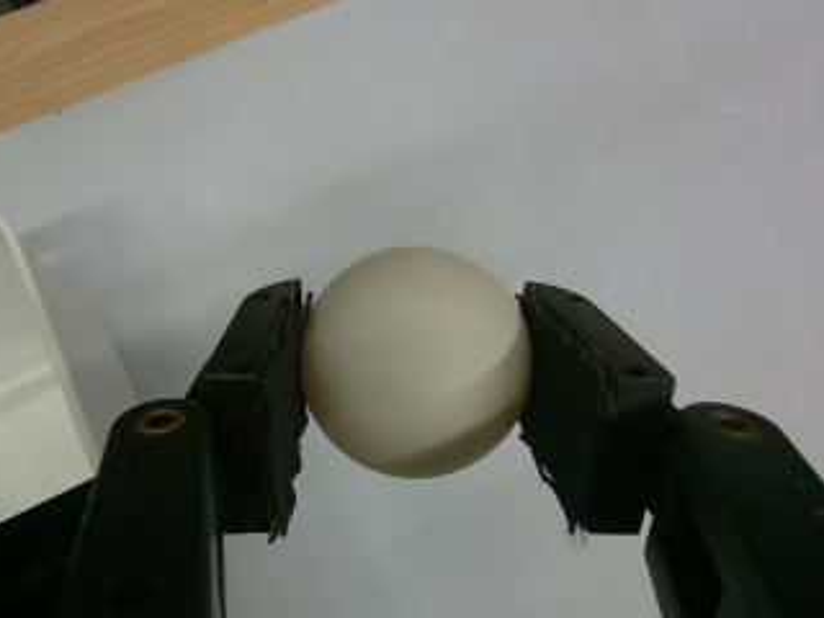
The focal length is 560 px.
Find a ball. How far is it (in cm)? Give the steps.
Location: (415, 354)
Opposite edges: (302, 363), (529, 363)
Apparent size = 529 − 302 = 227 px
Real size ≈ 3.6 cm
Depth = focal length × real size ÷ apparent size = 560 × 3.6 ÷ 227 = 8.9 cm
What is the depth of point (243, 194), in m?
0.28
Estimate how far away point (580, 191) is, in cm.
29.1
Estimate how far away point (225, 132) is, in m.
0.29
